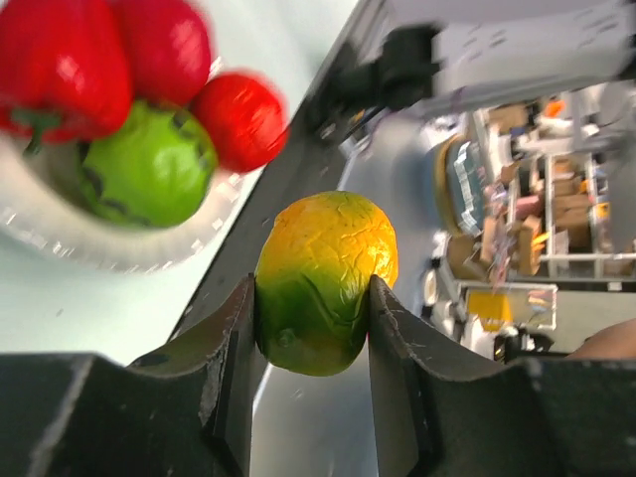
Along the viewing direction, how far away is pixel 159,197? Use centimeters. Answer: 22.3 centimeters
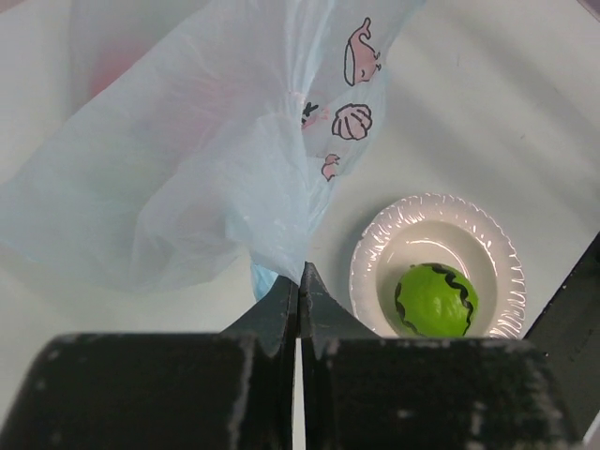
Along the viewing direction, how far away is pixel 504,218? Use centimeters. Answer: 46.9 centimeters
